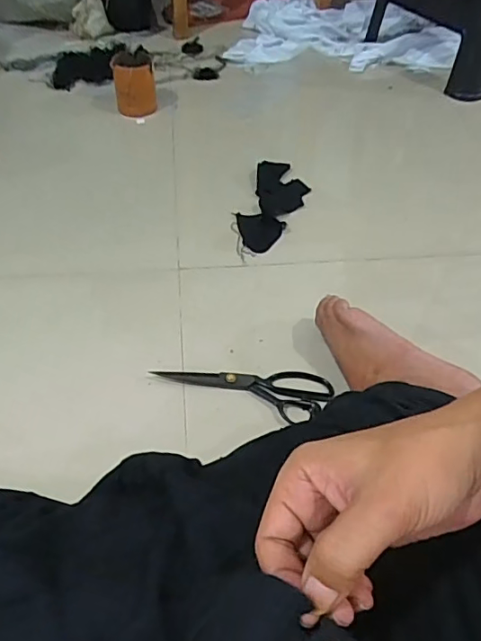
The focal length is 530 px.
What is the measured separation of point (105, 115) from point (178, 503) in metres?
0.90

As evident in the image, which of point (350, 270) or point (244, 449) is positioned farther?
point (350, 270)

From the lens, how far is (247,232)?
2.804 feet

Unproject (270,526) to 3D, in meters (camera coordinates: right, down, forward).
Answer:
(0.016, 0.110, 0.275)

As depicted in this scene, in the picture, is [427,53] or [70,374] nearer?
[70,374]

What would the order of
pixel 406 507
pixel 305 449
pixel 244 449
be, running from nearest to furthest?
pixel 406 507 < pixel 305 449 < pixel 244 449

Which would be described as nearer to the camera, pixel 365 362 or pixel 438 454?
pixel 438 454

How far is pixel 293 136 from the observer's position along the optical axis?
4.372ft

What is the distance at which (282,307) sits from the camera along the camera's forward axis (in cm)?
75.9

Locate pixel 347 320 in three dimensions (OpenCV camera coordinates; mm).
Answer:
(129, 1, 646)

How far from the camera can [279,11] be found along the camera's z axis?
131.1 cm

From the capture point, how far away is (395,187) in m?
1.53

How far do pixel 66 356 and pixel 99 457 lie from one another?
158 mm

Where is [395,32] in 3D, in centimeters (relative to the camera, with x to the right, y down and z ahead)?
(37.7, -70.2, 136.8)

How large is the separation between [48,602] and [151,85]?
0.94 metres

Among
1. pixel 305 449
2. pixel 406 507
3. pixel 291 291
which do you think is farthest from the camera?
pixel 291 291

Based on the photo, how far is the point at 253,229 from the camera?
86.1 centimetres

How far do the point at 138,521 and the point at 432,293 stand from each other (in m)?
0.57

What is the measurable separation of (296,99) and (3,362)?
0.88 metres

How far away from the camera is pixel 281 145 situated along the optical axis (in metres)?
1.36

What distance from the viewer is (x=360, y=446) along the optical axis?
0.28 metres

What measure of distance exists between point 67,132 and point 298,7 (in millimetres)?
650

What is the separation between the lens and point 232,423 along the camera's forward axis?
2.079 ft
